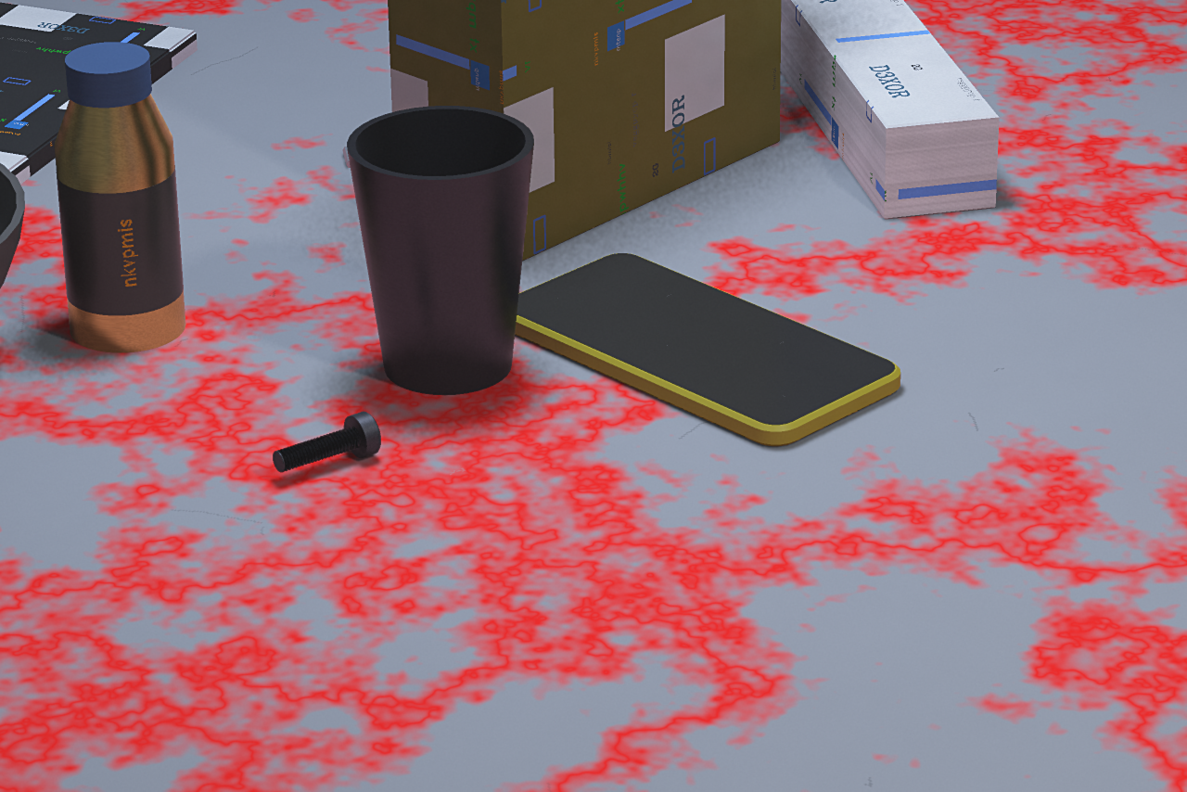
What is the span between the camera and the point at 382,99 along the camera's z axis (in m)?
1.571

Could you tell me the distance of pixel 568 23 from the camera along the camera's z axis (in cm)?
140.4

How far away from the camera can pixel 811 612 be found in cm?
119.1

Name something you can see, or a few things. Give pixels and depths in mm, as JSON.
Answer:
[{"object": "box", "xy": [892, 105], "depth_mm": 1457}, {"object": "cup", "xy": [443, 240], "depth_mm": 1293}]

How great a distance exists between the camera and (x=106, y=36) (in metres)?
1.614

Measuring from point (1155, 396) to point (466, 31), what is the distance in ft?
0.945

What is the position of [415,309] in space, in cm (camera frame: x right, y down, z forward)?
(-6.2, -3.0, 131.0)

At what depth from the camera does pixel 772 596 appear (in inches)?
47.24

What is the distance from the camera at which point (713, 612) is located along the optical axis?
3.909 ft

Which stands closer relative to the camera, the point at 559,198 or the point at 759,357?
the point at 759,357

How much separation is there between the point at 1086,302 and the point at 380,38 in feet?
1.269

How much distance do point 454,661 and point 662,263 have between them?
0.297m

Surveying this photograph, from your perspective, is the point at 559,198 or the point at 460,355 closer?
the point at 460,355

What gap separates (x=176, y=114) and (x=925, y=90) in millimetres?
316

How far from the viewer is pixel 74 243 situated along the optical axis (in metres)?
1.348

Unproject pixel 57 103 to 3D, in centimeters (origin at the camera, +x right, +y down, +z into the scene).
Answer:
(-22.1, -12.1, 154.8)

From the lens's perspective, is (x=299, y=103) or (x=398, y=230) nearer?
(x=398, y=230)

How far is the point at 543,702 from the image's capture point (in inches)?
45.06
